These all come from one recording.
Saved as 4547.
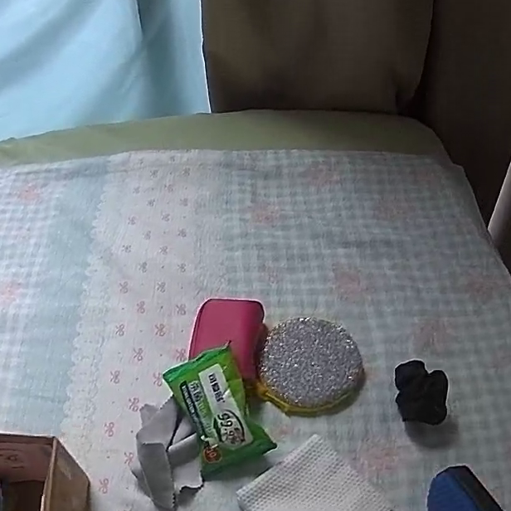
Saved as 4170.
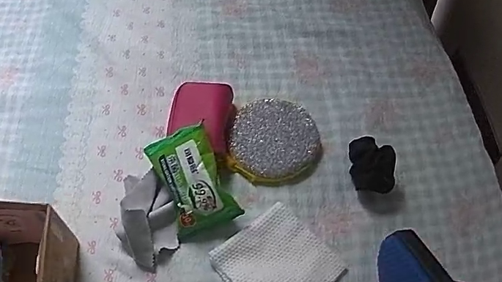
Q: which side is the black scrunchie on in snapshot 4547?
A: right
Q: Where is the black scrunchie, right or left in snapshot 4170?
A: right
